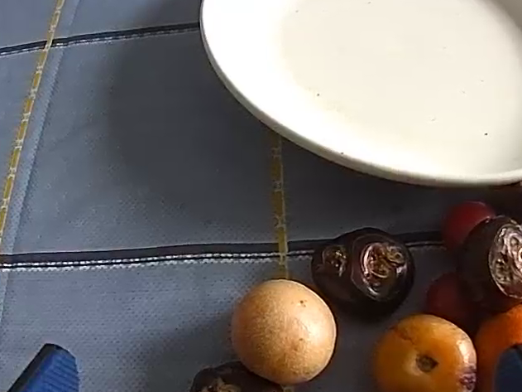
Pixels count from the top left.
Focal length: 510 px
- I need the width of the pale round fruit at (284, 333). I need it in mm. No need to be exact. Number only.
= 44
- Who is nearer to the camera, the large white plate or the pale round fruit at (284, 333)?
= pale round fruit
